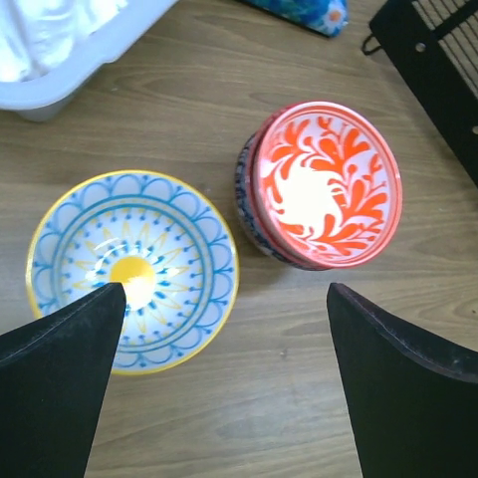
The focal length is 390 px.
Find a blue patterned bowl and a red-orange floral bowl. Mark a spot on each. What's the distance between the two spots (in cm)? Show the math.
Blue patterned bowl: at (137, 229), depth ≈ 27.4 cm
Red-orange floral bowl: at (326, 176), depth ≈ 30.8 cm
Offset across the image ≈ 14.6 cm
Depth offset = 30.8 - 27.4 = 3.4 cm
Total distance = sqrt(offset across the image^2 + depth offset^2) = sqrt(14.6^2 + 3.4^2) = 15.0 cm
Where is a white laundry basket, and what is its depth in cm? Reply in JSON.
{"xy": [38, 99], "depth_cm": 19.5}
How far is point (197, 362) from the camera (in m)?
0.298
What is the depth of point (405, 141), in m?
0.412
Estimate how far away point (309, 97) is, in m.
0.381
